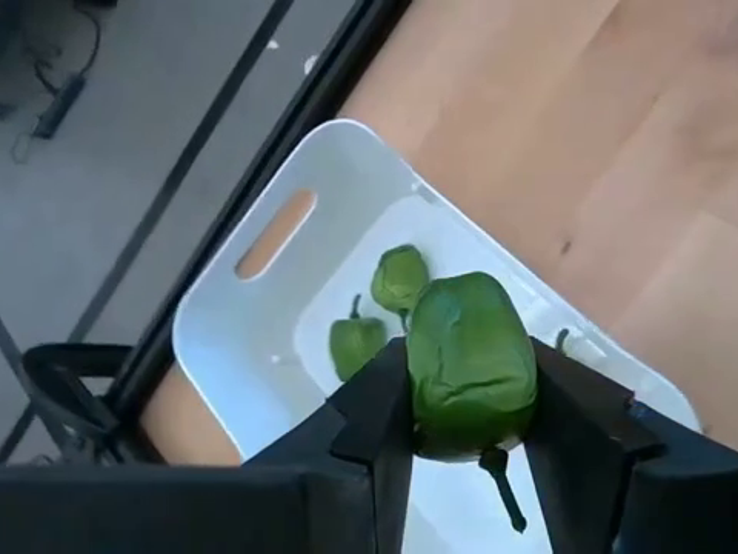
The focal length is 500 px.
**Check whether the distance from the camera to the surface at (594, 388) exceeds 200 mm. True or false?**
false

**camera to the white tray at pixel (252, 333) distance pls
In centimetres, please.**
About 27.3 cm from the camera.

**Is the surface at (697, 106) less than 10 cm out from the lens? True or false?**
false

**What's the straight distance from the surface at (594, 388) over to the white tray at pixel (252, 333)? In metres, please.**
I get 0.221 m.

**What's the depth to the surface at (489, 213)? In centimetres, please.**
It's about 26.2 cm away.

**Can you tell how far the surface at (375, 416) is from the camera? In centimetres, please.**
The camera is 7.0 cm from the surface at (375, 416).

